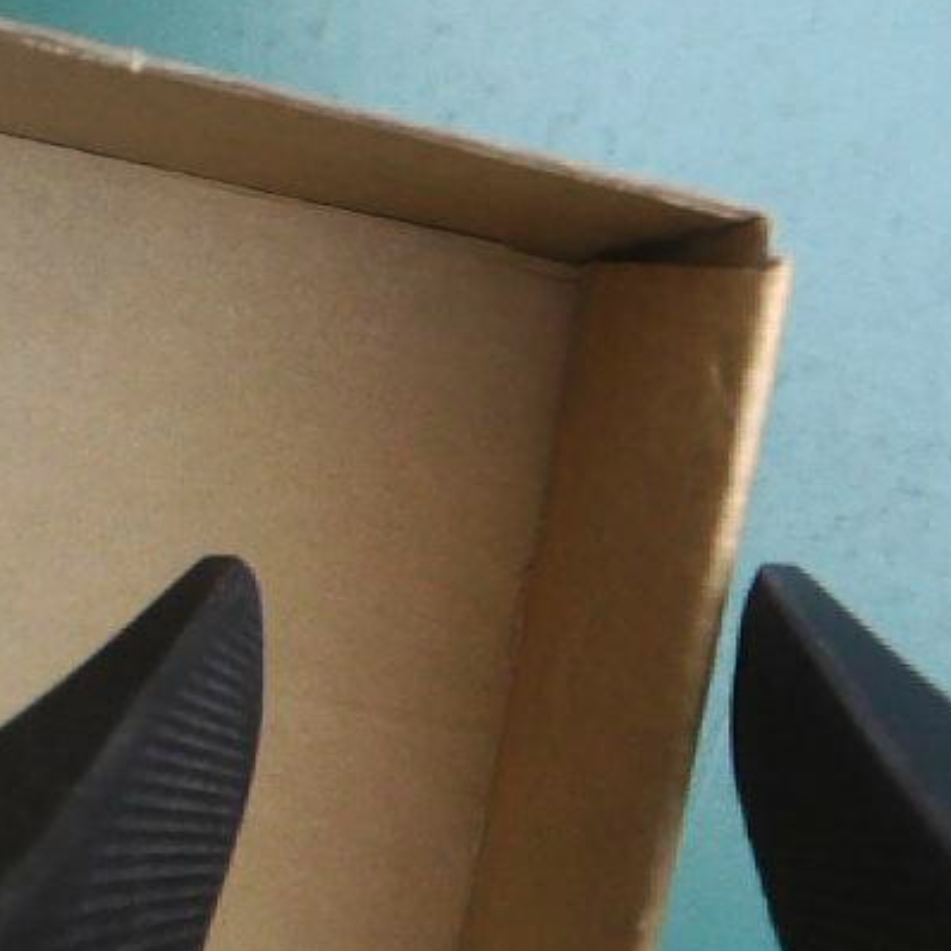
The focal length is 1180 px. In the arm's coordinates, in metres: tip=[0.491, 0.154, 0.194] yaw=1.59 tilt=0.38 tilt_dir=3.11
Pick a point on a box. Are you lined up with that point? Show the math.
Box: pixel (89, 318)
Spot straight below the gripper: (480, 509)
Gap right in the image ≈ -0.072 m
Gap up in the image ≈ 0.034 m
Image right, in the arm's axes = (cos(yaw), sin(yaw)) = (cos(1.59), sin(1.59)) = (-0.019, 1.000)
Image up, in the arm's axes = (-sin(yaw), cos(yaw)) = (-1.000, -0.019)
Move = gap right × image right + gap up × image up = -0.072 × (-0.019, 1.000) + 0.034 × (-1.000, -0.019) = (-0.033, -0.073) m
Goal = tip + move = (0.491, 0.154) + (-0.033, -0.073) = (0.458, 0.081) m
Distance to move = √((-0.033)² + (-0.073)²) = 0.080 m
Lined up (within 0.02 m)? 0.080 ≥ 0.02, so no
